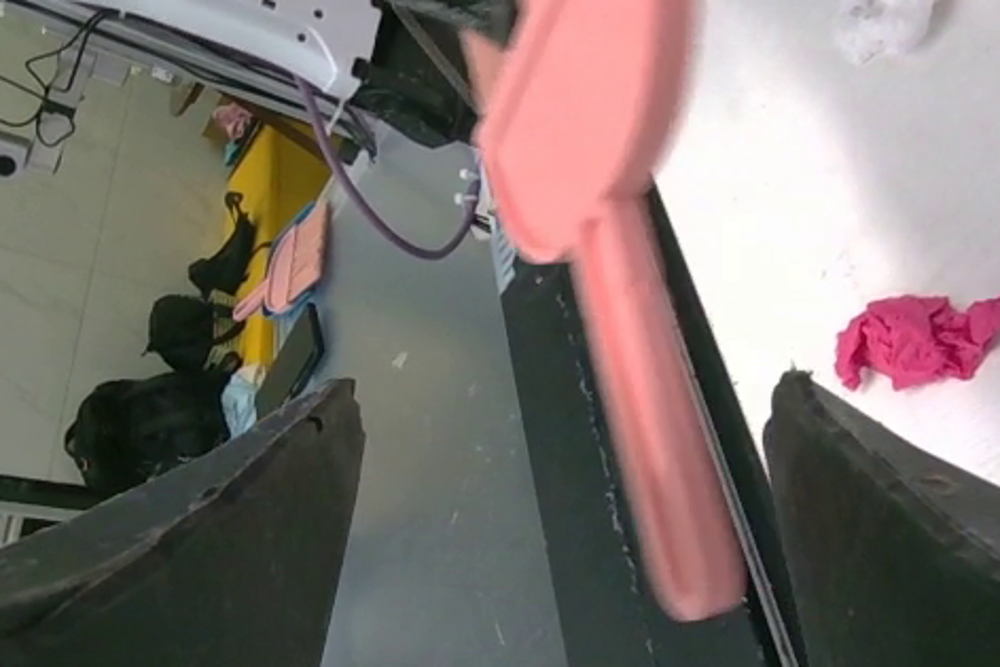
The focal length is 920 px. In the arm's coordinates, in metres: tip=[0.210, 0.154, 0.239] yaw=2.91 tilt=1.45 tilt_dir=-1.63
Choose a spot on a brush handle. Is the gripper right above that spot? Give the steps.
Brush handle: at (651, 409)
Going straight down, the gripper lands at: (688, 431)
Error right in the picture ~ -0.006 m
Error up in the picture ~ 0.005 m
Picture right, in the arm's axes = (cos(yaw), sin(yaw)) = (cos(2.91), sin(2.91)) = (-0.973, 0.230)
Picture up, in the arm's axes = (-sin(yaw), cos(yaw)) = (-0.230, -0.973)
Move = error right * picture right + error up * picture up = -0.006 * (-0.973, 0.230) + 0.005 * (-0.230, -0.973) = (0.005, -0.006) m
New position = tip + move = (0.210, 0.154) + (0.005, -0.006) = (0.215, 0.148) m
Length of the move = sqrt(0.005**2 + (-0.006)**2) = 0.008 m
Lined up (within 0.02 m)? 0.008 < 0.02, so yes
